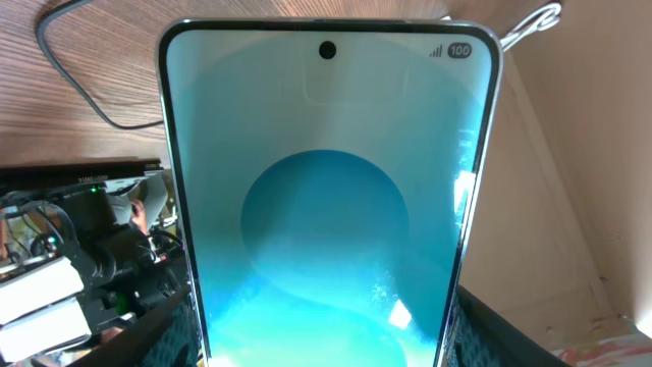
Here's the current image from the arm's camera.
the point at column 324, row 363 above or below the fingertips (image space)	below
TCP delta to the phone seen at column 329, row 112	0 inches to the right, then 2 inches up, then 0 inches back
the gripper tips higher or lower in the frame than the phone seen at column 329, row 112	lower
